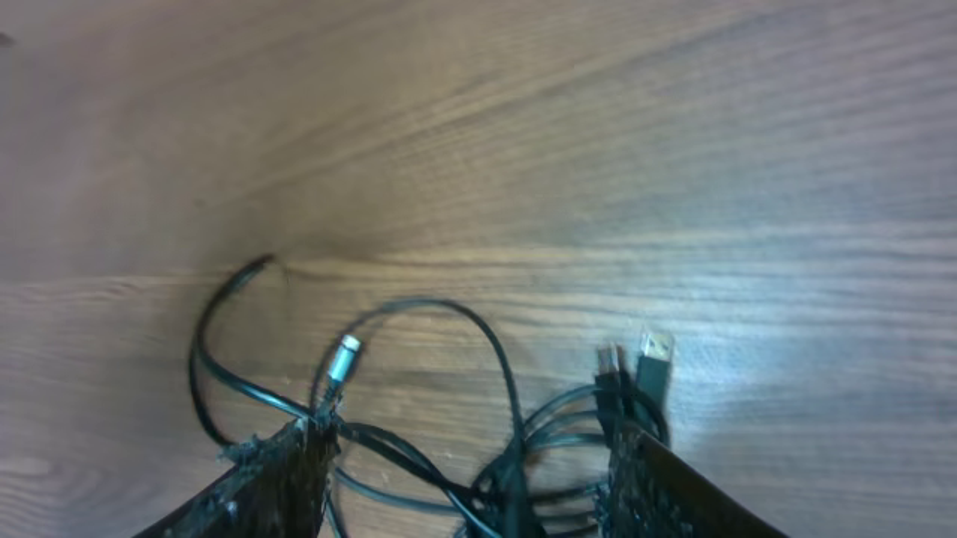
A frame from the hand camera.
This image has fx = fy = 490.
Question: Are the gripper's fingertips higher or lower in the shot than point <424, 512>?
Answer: higher

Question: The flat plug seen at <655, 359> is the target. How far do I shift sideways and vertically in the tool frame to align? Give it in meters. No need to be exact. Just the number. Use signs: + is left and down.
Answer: [-0.09, 0.06]

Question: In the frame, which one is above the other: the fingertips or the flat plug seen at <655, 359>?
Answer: the flat plug seen at <655, 359>

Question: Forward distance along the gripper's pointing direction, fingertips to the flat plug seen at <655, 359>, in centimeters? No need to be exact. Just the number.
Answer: 12

